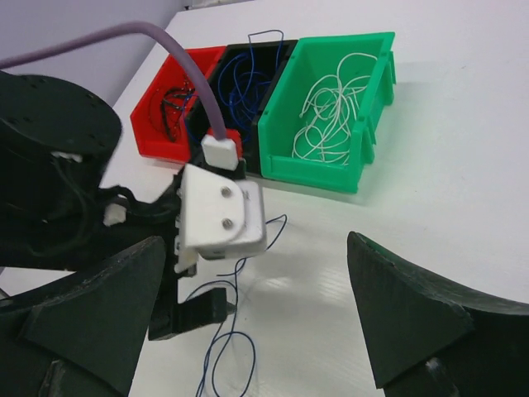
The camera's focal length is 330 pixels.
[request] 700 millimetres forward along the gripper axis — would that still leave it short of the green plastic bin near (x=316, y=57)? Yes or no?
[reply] no
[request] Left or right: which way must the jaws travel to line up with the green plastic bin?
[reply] right
